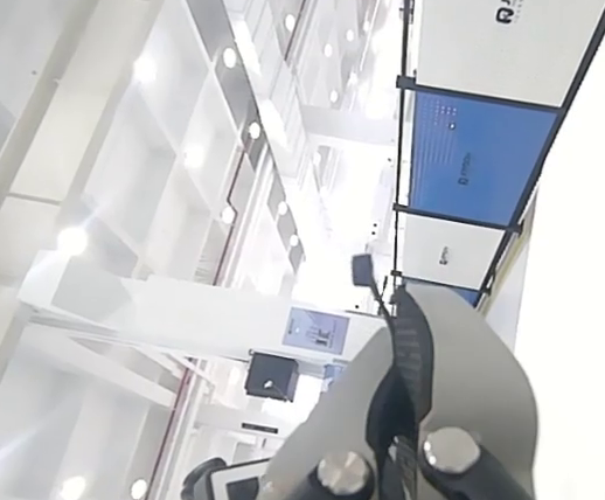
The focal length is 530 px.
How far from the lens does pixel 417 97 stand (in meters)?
2.594

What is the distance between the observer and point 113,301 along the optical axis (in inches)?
151.01

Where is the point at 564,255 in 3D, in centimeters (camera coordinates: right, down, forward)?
(24.9, 0.4, 45.5)

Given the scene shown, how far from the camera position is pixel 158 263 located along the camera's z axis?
496.0 cm

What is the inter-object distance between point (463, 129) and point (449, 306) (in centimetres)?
272.4

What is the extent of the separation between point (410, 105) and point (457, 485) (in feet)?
8.969

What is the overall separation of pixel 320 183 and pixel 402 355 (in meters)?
5.976

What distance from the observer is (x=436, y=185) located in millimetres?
3083

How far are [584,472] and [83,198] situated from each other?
13.897 ft

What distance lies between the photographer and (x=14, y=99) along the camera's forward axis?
4193mm

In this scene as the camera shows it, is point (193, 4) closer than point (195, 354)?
No

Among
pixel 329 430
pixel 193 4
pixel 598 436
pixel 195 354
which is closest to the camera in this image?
pixel 329 430

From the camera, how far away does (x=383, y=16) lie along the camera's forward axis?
603.7 centimetres

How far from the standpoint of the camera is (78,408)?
14.341 feet

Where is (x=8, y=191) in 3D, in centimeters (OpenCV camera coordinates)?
(-170.1, -30.4, 387.2)

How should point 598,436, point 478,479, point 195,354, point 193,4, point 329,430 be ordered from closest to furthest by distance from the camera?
1. point 478,479
2. point 329,430
3. point 598,436
4. point 195,354
5. point 193,4

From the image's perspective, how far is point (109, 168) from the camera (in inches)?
172.48

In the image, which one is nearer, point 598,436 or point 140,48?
point 598,436

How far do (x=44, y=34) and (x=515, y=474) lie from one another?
4.757 meters

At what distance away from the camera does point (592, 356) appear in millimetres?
328

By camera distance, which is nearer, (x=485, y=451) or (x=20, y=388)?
(x=485, y=451)

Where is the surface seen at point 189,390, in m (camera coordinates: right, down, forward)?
(-0.908, 1.246, 4.743)

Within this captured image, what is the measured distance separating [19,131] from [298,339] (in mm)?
2156
